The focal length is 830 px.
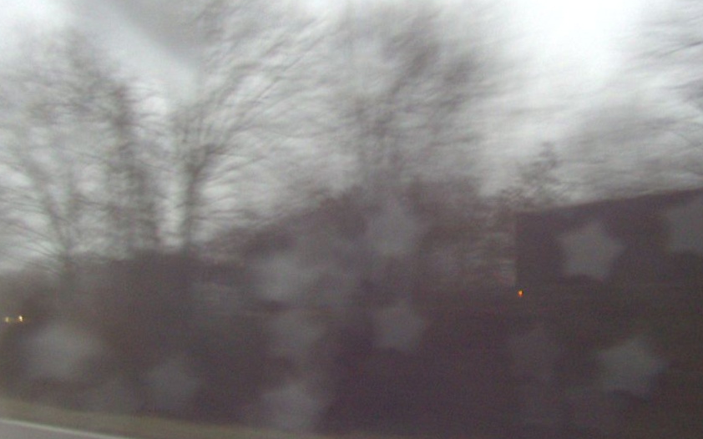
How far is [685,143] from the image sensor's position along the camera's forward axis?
494 inches

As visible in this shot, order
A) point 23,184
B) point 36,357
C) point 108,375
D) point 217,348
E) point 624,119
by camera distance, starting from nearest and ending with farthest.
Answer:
1. point 624,119
2. point 217,348
3. point 108,375
4. point 36,357
5. point 23,184

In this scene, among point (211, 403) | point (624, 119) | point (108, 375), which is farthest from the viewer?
point (108, 375)

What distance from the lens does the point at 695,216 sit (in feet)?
34.7

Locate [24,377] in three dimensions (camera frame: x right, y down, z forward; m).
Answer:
(-7.30, 3.44, 18.28)

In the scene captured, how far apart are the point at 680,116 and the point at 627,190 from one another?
51.2 inches

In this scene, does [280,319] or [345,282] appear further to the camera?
[345,282]

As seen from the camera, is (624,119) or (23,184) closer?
(624,119)

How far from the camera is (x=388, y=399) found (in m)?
12.1

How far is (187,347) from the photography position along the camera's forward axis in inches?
635

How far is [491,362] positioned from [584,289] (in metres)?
1.66

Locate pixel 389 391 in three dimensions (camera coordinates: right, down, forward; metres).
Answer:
(0.57, 2.53, 12.33)

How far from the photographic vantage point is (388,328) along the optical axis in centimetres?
1437

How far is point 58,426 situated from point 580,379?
6.90m

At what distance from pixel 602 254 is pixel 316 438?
18.3ft

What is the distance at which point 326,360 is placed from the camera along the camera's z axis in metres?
13.8

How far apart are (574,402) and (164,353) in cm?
944

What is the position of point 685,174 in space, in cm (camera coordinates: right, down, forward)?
(505, -65, 1279)

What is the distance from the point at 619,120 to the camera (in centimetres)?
1328

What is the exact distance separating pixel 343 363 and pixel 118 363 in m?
5.40

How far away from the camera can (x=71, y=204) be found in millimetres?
29489

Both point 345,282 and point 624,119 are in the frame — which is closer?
point 624,119

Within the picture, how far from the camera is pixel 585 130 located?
12.9 metres
